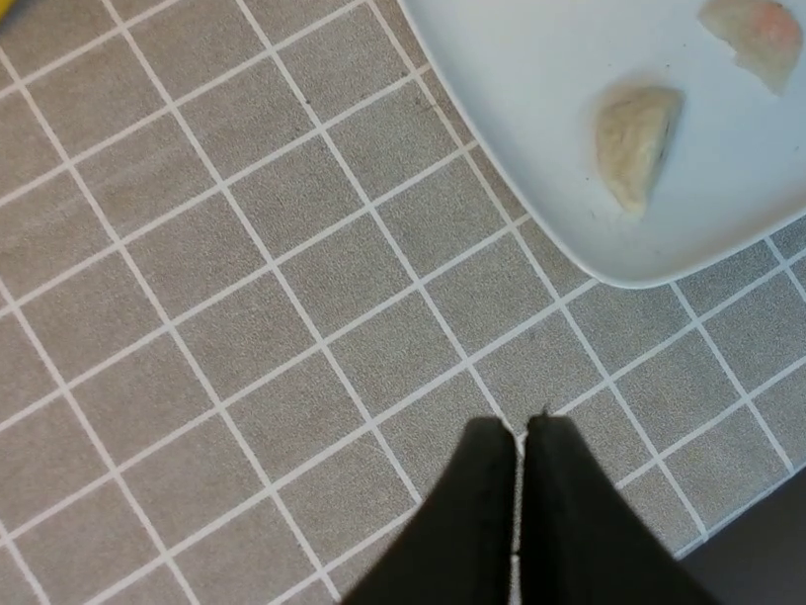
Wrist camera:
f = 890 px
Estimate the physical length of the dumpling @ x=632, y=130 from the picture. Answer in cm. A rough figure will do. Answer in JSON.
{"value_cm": 5}
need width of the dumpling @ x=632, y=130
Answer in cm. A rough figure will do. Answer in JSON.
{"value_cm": 3}
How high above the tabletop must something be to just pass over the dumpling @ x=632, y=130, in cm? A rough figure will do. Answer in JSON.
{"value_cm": 3}
